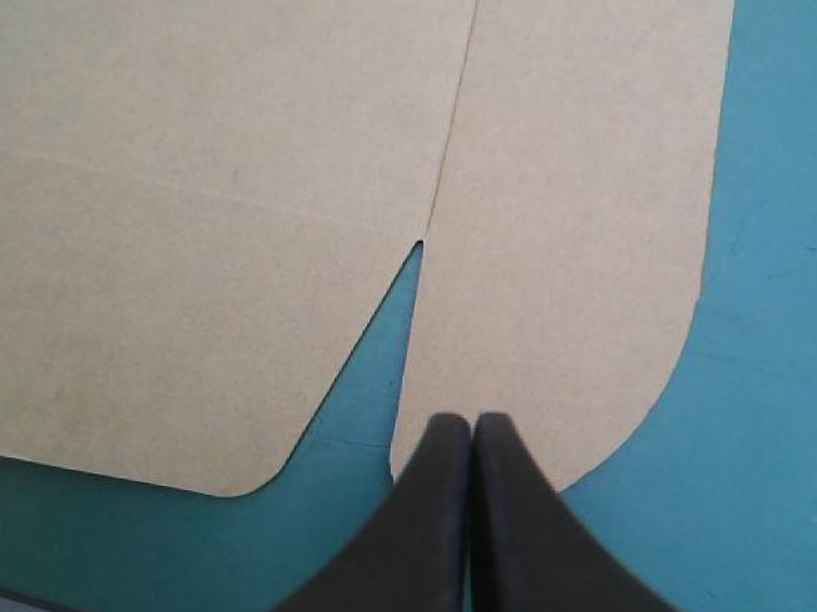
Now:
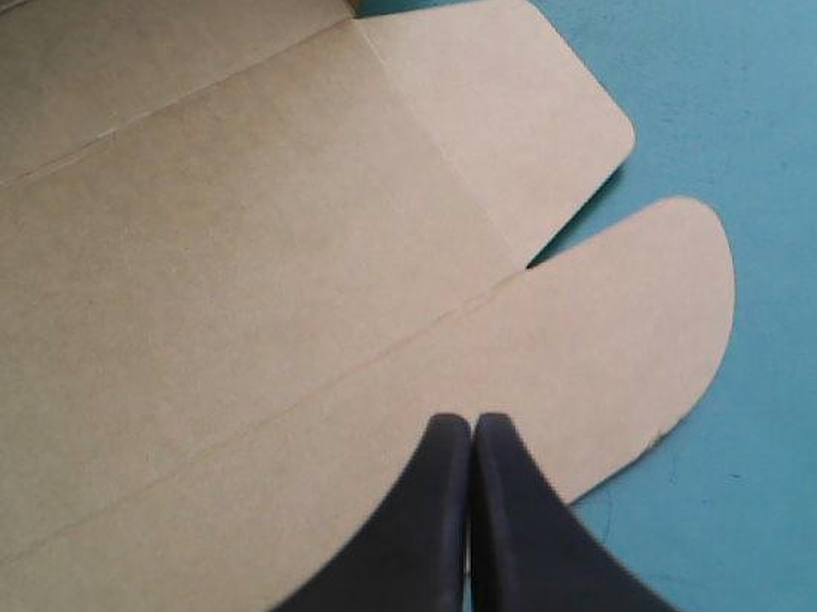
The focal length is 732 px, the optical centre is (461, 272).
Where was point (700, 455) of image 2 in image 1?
[770, 223]
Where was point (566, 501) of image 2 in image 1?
[605, 268]
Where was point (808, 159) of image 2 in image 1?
out of view
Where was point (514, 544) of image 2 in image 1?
on the gripper
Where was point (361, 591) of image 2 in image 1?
on the gripper
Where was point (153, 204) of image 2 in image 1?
out of view
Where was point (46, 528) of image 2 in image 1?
out of view
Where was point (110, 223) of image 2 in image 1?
out of view
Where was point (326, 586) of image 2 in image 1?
on the gripper
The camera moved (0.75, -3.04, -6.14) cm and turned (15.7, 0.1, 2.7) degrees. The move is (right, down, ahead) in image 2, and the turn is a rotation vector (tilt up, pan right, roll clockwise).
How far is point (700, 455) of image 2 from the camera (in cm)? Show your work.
In image 1: (770, 223)
Lens distortion: small
Without the rotation = (770, 223) rotated by (-15.7, -0.1, -2.7) degrees = (776, 411)
Parallax in x = 776 − 700 = 76 px
Pixels from centre = 776 − 461 = 315 px
Depth = (focal length × move right − pixels from centre × move ahead) ÷ parallax = (732 × 0.75 − 315 × (-6.14)) ÷ 76 = (549 − (-1934.1)) ÷ 76 = 2483.1 ÷ 76 = 32.7 cm
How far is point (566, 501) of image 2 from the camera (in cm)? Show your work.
In image 1: (605, 268)
Lens distortion: small
Without the rotation = (605, 268) rotated by (-15.7, -0.1, -2.7) degrees = (613, 466)
Parallax in x = 613 − 566 = 47 px
Pixels from centre = 613 − 461 = 152 px
Depth = (focal length × move right − pixels from centre × move ahead) ÷ parallax = (732 × 0.75 − 152 × (-6.14)) ÷ 47 = (549 − (-933.28)) ÷ 47 = 1482.28 ÷ 47 = 31.5 cm
